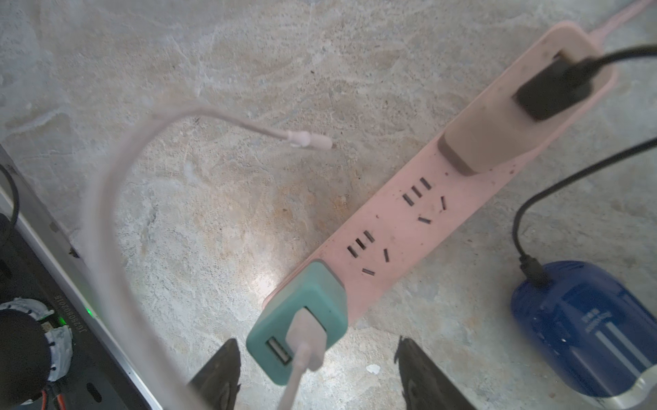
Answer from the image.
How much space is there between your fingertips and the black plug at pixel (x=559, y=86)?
0.116 m
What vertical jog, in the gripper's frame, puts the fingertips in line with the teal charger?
0.021 m up
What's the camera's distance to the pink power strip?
0.131 m
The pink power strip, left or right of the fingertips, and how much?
0.061 m to the right
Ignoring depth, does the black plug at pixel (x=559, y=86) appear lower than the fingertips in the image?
no
